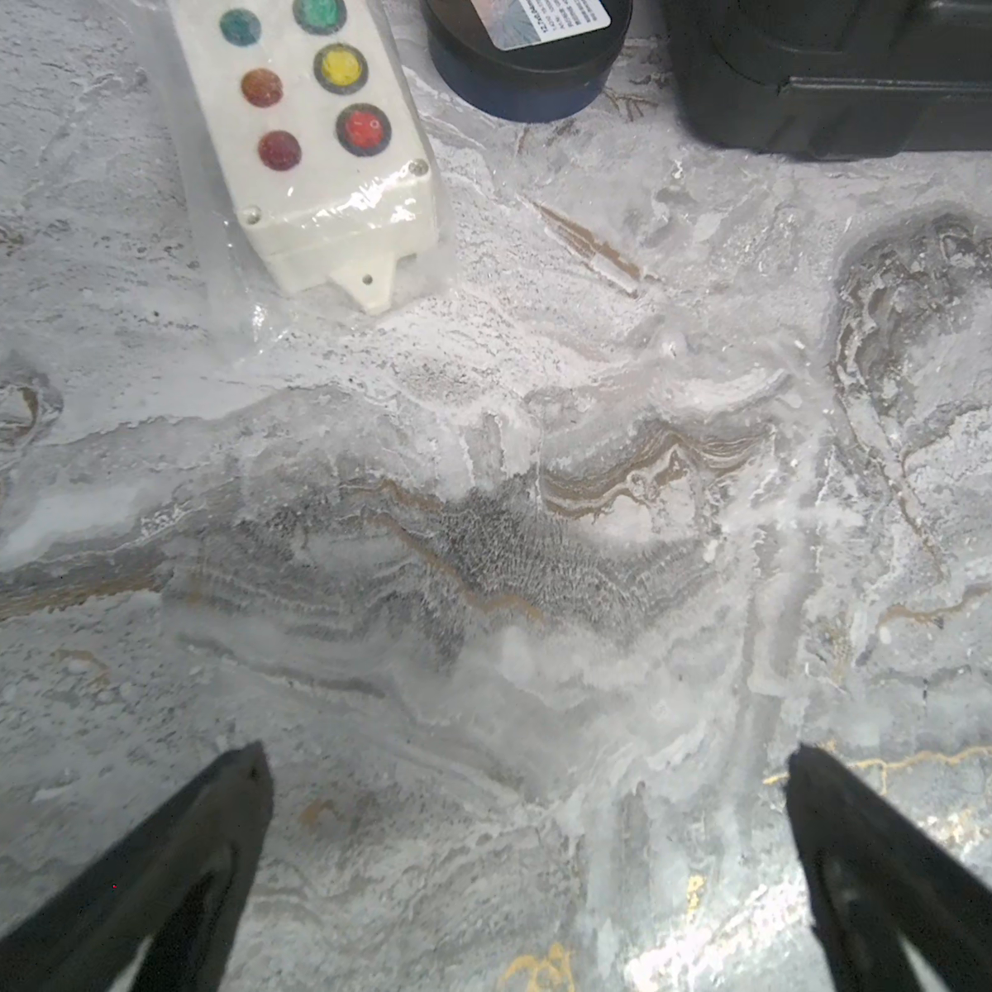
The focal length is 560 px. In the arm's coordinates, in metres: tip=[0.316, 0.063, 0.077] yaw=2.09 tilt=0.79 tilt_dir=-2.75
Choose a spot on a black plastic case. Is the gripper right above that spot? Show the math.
Black plastic case: pixel (801, 77)
Spot straight below the gripper: (499, 732)
Error right in the image ≈ 0.096 m
Error up in the image ≈ 0.192 m
Image right, in the arm's axes = (cos(yaw), sin(yaw)) = (cos(2.09), sin(2.09)) = (-0.496, 0.868)
Image up, in the arm's axes = (-sin(yaw), cos(yaw)) = (-0.868, -0.496)
Move = error right × image right + error up × image up = 0.096 × (-0.496, 0.868) + 0.192 × (-0.868, -0.496) = (-0.214, -0.012) m
New position = tip + move = (0.316, 0.063) + (-0.214, -0.012) = (0.102, 0.051) m
Length of the move = √((-0.214)² + (-0.012)²) = 0.214 m
Lined up (within 0.02 m)? 0.214 ≥ 0.02, so no
